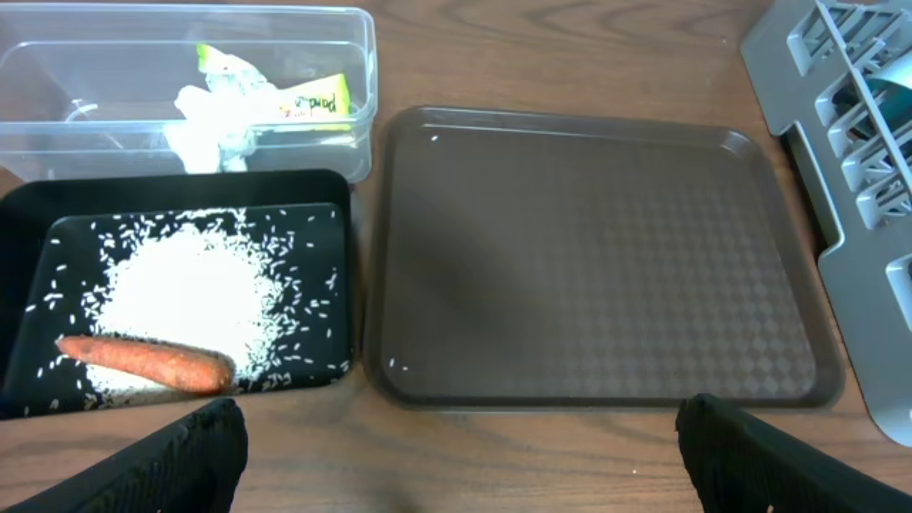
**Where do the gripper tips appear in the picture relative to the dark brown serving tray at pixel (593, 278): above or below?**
Below

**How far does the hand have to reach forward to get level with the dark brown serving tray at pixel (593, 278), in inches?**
11.8 in

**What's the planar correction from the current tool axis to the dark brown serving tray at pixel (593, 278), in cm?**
Right: 12.1 cm / down: 13.1 cm

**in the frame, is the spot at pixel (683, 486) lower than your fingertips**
Yes

